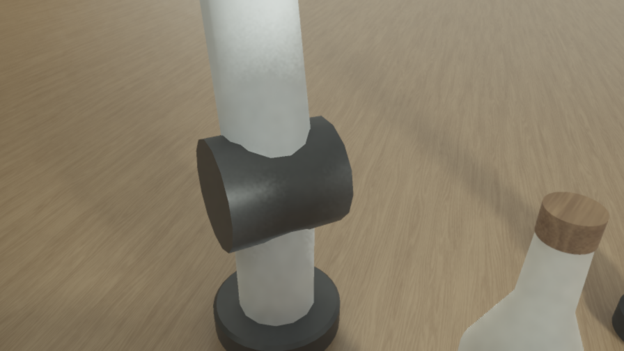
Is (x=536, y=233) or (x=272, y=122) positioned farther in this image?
(x=272, y=122)

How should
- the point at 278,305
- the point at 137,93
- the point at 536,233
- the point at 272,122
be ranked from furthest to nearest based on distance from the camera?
the point at 137,93 > the point at 278,305 > the point at 272,122 > the point at 536,233

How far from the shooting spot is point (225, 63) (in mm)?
407

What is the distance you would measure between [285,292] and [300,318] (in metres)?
0.049

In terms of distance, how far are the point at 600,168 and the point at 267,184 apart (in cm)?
73.0

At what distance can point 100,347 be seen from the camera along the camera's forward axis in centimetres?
53.7

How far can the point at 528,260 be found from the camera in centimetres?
25.9

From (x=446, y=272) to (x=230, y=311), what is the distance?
0.287 m

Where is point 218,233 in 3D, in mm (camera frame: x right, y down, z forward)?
(-90, 56, 474)

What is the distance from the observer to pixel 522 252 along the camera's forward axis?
68.1cm

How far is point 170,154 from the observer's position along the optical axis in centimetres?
92.2

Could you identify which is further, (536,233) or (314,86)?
(314,86)

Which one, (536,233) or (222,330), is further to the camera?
(222,330)

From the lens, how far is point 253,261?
1.577 ft

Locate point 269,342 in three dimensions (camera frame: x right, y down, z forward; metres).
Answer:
(-0.043, 0.170, 0.501)

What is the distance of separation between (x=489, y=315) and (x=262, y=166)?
0.709 ft

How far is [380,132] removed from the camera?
3.310ft

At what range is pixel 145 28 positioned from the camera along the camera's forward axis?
1.717m

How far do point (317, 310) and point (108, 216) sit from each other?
388mm

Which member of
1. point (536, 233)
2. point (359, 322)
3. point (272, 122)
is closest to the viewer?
point (536, 233)

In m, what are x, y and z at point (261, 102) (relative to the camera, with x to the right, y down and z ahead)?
(-0.042, -0.061, 0.411)

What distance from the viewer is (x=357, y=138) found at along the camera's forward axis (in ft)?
3.234

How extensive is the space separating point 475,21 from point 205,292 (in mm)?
1604
